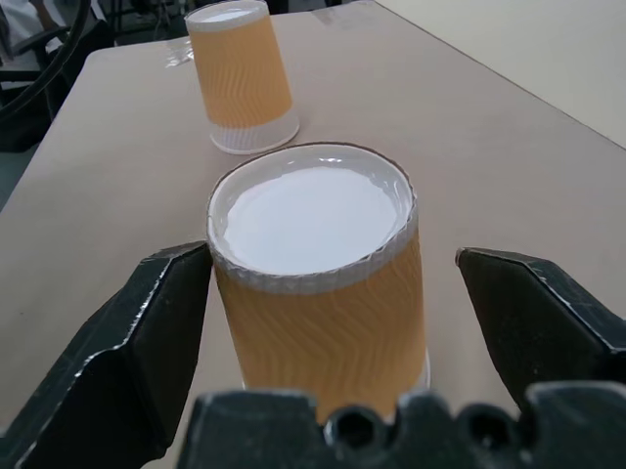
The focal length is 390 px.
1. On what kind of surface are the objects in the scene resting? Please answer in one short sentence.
They are resting on a plain, light greyish-beige tabletop.
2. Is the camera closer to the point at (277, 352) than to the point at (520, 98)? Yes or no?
Yes
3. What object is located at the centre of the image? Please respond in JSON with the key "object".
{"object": "paper cup"}
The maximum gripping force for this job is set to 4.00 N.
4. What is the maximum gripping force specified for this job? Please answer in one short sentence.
The maximum gripping force is 4.00 N.
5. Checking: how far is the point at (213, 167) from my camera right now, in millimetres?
Close to 271 mm.
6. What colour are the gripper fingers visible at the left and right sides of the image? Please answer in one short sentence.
The gripper fingers are black.
